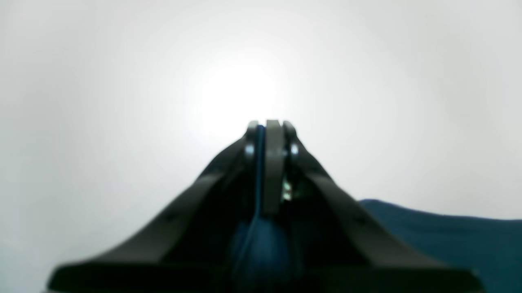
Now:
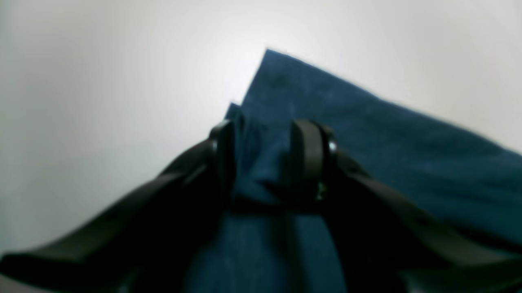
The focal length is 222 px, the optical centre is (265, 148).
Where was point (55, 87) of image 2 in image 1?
out of view
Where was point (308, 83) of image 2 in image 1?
out of view
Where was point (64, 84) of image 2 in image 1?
out of view
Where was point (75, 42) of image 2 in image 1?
out of view
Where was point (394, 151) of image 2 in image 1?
out of view
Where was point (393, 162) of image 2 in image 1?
out of view
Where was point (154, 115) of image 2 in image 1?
out of view
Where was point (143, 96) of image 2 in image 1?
out of view
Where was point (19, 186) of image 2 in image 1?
out of view
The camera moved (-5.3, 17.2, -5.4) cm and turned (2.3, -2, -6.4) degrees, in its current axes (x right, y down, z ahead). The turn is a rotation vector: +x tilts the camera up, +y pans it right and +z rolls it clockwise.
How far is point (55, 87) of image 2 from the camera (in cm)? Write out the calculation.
Same point in image 1: out of view, so can't triangulate
Depth by eye ≈ 14.9 cm
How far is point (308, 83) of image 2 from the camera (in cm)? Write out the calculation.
Same point in image 1: out of view, so can't triangulate
Depth by eye ≈ 15.7 cm
